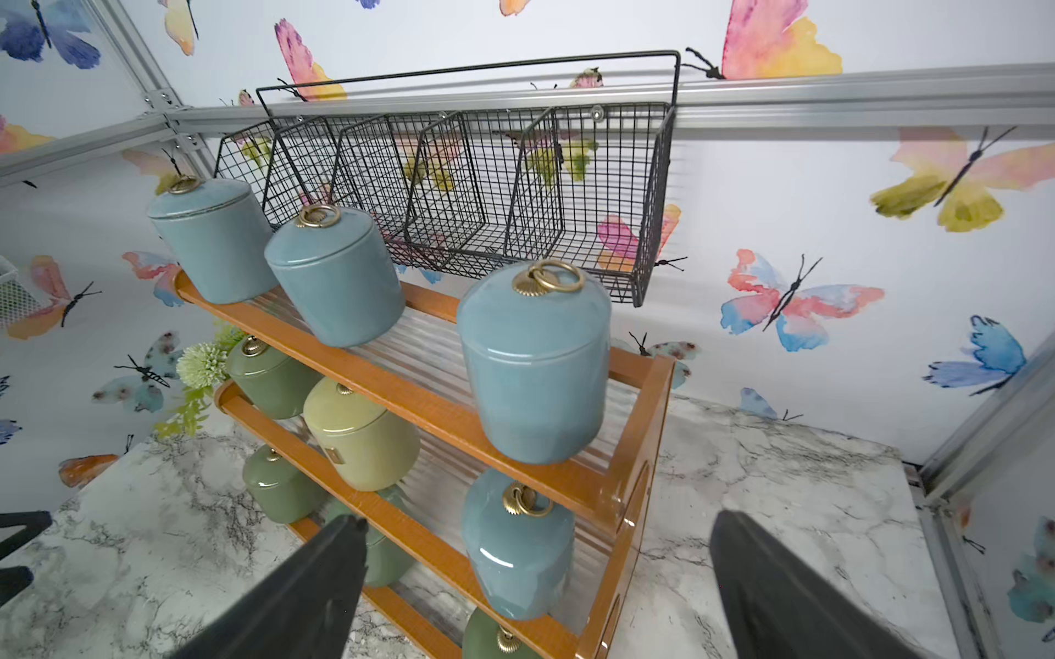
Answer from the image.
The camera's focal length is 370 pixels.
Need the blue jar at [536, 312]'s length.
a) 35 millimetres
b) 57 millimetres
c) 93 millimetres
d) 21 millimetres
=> c) 93 millimetres
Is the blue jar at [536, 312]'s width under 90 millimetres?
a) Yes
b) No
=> a) Yes
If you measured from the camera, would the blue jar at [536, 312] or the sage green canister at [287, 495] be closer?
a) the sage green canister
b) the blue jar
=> b) the blue jar
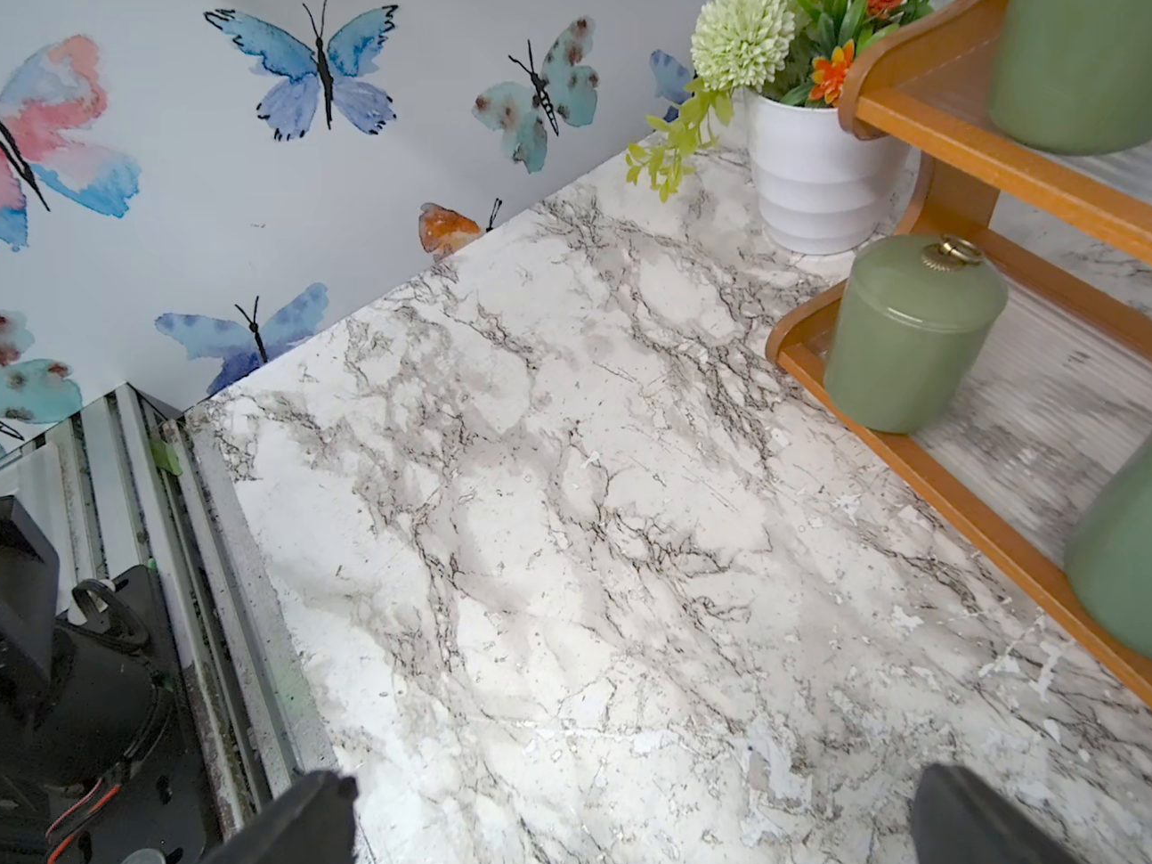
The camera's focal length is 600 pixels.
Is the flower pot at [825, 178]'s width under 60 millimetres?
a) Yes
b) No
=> b) No
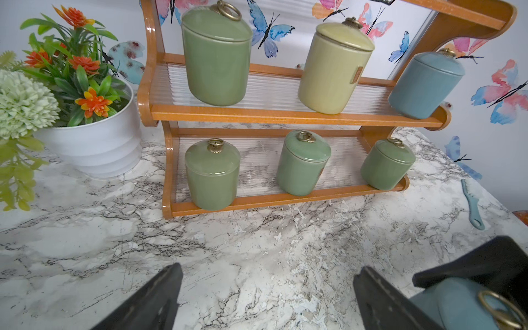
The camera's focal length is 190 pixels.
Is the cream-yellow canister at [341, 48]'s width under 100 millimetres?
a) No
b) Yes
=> b) Yes
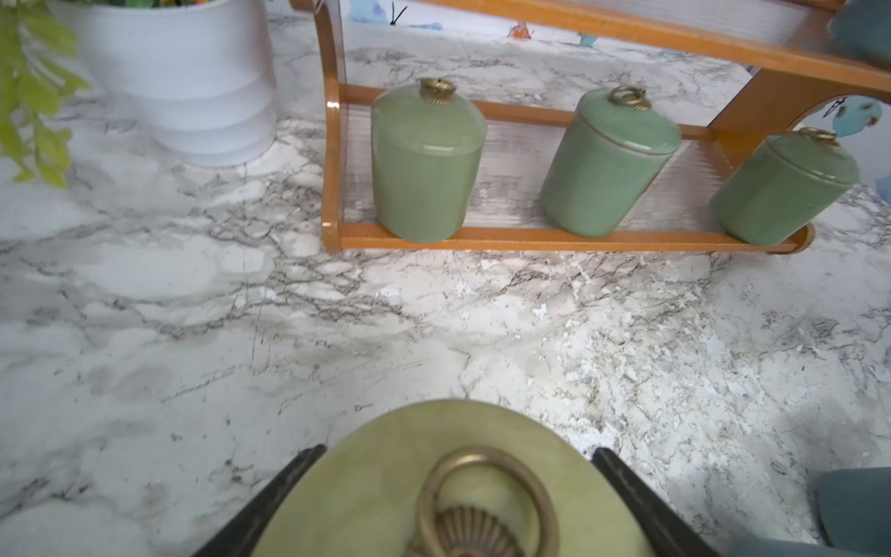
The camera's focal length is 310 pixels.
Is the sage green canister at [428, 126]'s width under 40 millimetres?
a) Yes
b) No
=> b) No
